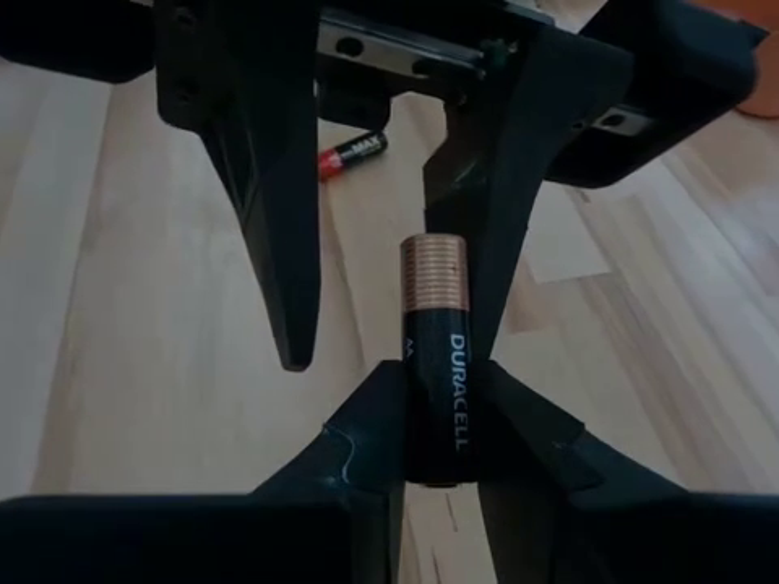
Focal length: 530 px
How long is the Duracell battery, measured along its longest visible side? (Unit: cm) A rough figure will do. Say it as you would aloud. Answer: five centimetres
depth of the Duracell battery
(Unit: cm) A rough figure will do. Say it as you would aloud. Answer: ten centimetres
